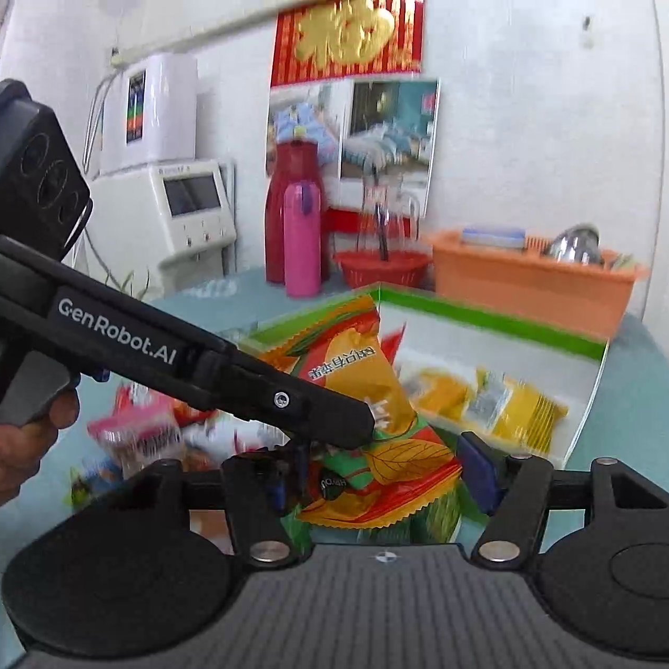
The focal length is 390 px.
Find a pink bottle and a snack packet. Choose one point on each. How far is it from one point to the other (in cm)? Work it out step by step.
Pink bottle: at (301, 202), depth ≈ 59.5 cm
Snack packet: at (374, 485), depth ≈ 12.1 cm
Difference across the image ≈ 30.3 cm
Depth difference = 59.5 - 12.1 = 47.4 cm
Distance = √(difference across the image² + depth difference²) = √(30.3² + 47.4²) = 56.3 cm
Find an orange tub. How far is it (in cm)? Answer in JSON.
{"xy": [576, 297], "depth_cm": 44.8}
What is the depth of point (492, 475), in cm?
9.4
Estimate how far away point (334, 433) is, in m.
0.112
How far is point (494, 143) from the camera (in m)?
0.639
